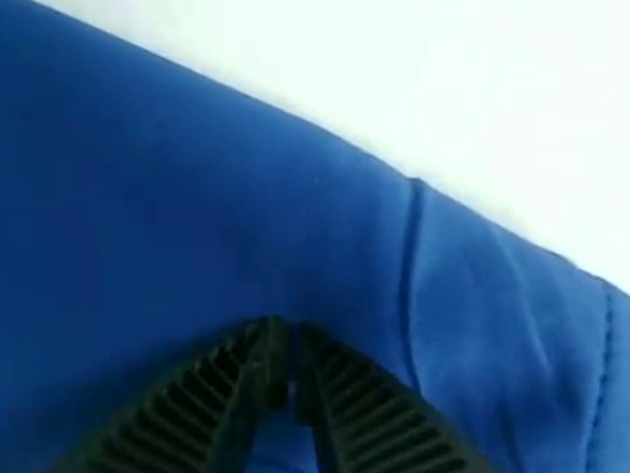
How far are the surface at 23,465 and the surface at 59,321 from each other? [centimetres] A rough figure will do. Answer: 3 centimeters
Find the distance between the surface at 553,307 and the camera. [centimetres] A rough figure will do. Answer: 12 centimeters
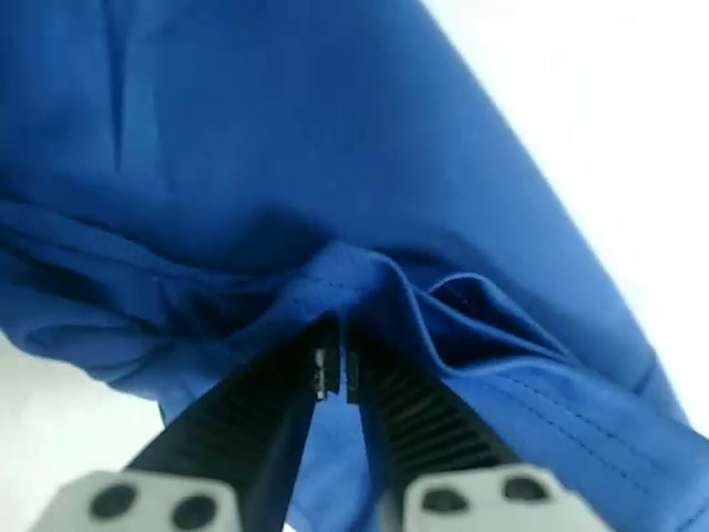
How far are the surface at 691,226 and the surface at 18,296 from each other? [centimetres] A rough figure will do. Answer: 17 centimeters
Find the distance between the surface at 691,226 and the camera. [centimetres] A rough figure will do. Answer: 13 centimeters
